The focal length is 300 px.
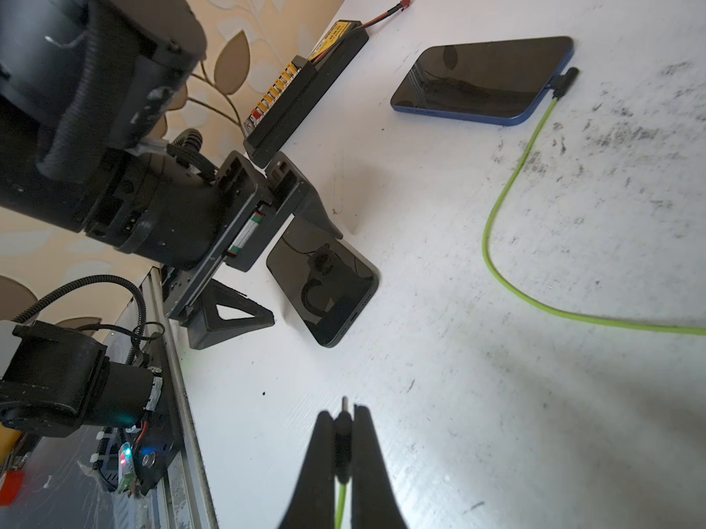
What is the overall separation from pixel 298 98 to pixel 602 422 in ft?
1.55

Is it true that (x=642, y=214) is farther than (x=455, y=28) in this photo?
No

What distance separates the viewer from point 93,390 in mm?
300

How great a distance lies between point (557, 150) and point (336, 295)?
183 millimetres

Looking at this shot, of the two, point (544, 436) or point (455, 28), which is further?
point (455, 28)

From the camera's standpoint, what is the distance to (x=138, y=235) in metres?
0.17

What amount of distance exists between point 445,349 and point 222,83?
62.1 centimetres

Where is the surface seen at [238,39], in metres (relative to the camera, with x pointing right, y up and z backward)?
(-0.224, 0.406, -0.554)

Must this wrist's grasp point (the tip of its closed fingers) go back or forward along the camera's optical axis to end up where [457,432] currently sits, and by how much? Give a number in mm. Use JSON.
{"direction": "forward", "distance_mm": 70}

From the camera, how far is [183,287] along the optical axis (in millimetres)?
202

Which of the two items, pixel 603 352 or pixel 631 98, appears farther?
pixel 631 98

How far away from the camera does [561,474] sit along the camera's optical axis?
138 millimetres

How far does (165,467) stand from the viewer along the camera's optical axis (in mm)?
292

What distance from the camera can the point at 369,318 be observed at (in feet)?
0.76

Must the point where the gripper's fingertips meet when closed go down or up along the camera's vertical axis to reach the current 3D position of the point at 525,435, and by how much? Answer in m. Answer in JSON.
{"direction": "down", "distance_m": 0.028}

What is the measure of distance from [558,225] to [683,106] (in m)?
0.09

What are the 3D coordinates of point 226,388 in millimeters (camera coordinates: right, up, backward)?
(-129, -117, -295)

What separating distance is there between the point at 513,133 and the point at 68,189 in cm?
28.3

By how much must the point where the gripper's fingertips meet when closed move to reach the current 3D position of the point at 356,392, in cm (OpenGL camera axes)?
(0.7, -3.5, -11.5)

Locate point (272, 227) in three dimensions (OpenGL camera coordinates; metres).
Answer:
(-0.056, 0.024, -0.204)

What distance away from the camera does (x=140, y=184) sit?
6.39 inches

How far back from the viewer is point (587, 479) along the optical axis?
0.436 feet

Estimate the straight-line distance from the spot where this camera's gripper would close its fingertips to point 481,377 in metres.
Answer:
0.11

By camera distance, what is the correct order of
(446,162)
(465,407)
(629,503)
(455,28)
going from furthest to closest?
(455,28) → (446,162) → (465,407) → (629,503)

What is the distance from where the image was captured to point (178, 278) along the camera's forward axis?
208mm

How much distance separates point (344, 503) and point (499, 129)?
0.872 ft

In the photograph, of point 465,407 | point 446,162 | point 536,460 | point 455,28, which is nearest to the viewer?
point 536,460
